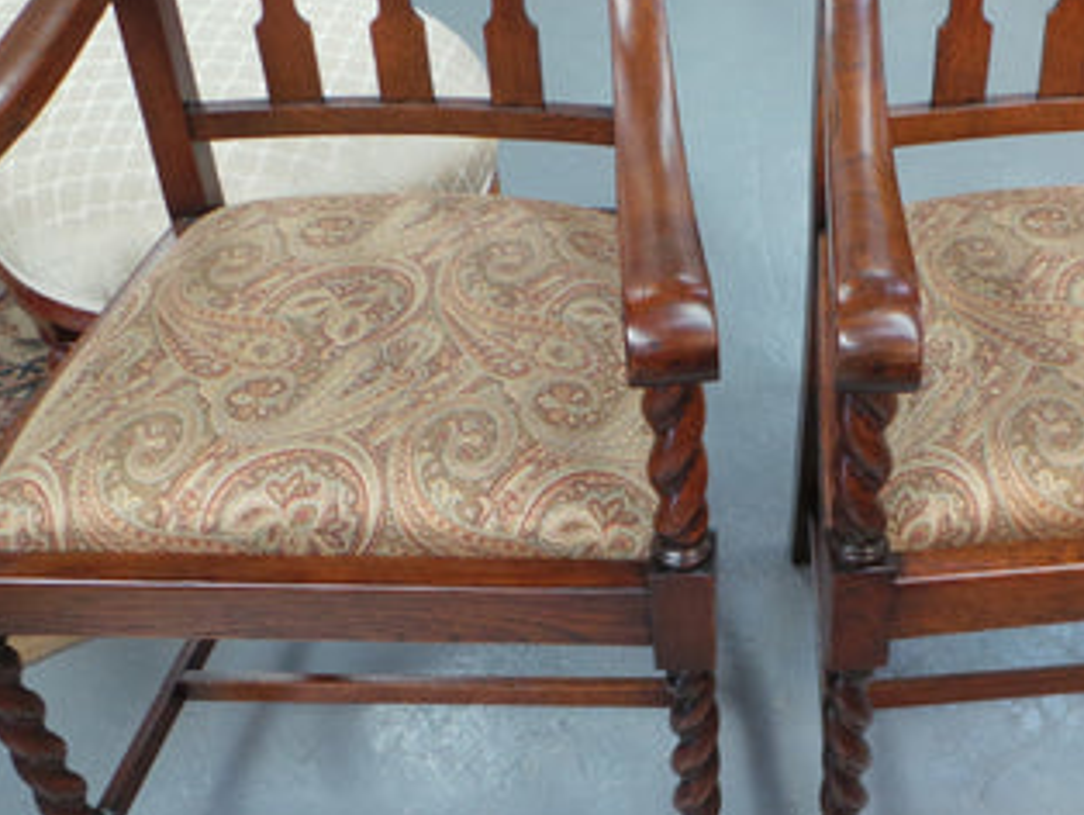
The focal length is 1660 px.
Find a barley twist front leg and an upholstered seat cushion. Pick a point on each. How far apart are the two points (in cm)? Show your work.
Barley twist front leg: at (844, 809), depth: about 138.5 cm
Upholstered seat cushion: at (350, 395), depth: about 128.0 cm
Offset in the image plane: about 51.8 cm
Depth offset = 138.5 - 128.0 = 10.5 cm
Distance = sqrt(offset in the image plane^2 + depth offset^2) = sqrt(51.8^2 + 10.5^2) = 52.9 cm
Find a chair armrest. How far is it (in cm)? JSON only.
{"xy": [654, 174], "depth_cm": 114.2}
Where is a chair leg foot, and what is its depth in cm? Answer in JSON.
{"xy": [56, 789], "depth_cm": 137.7}
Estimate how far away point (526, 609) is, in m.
1.227
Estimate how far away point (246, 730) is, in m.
1.690
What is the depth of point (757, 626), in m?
1.791
